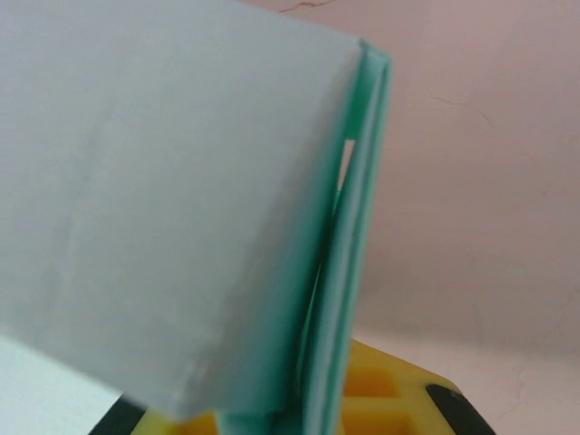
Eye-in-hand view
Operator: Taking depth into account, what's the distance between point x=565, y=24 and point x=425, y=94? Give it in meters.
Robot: About 0.061 meters
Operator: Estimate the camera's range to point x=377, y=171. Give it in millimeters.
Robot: About 146 millimeters
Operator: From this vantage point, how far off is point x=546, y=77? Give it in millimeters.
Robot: About 142 millimeters
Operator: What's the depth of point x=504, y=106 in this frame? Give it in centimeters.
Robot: About 14.3 centimeters
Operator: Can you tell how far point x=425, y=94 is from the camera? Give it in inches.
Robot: About 5.9 inches
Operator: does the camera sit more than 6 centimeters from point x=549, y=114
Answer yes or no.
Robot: Yes
